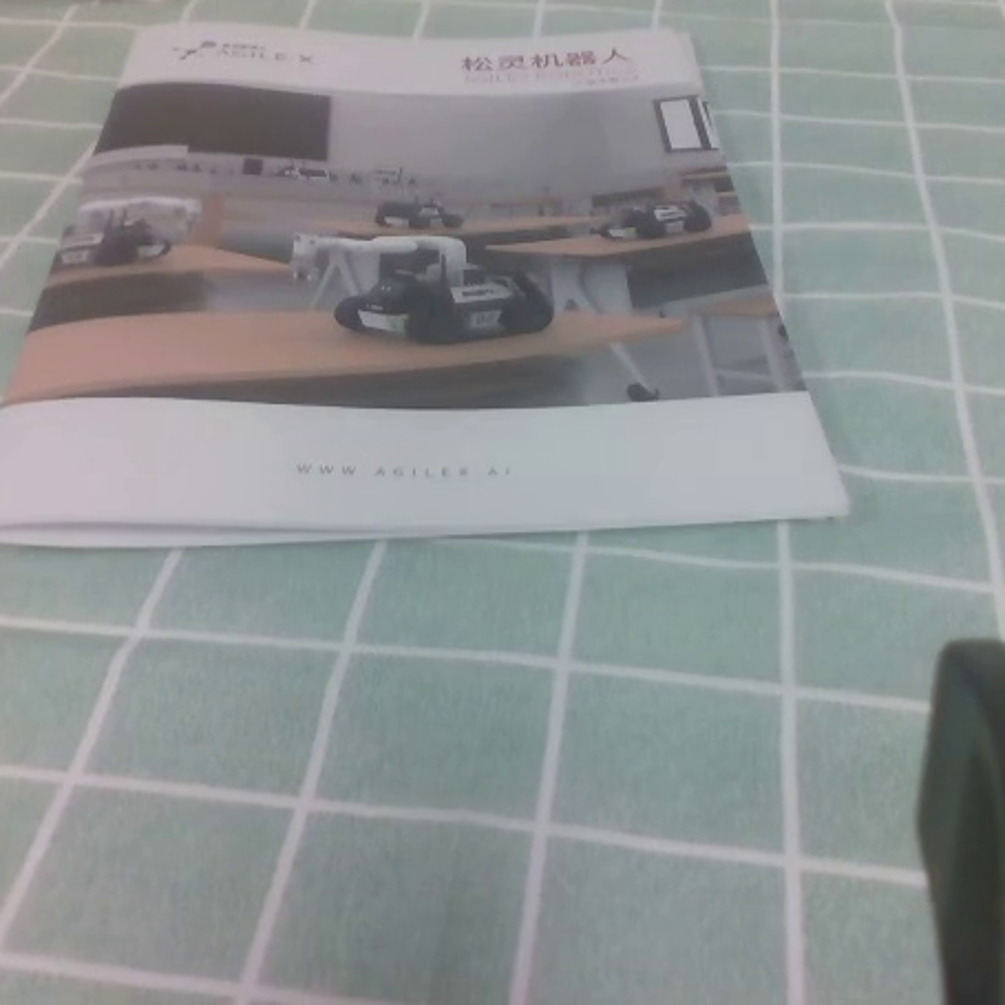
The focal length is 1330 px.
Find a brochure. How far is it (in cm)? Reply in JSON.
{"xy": [378, 288], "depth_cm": 39.8}
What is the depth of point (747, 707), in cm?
28.0
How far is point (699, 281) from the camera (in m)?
0.40
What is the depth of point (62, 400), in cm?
35.3
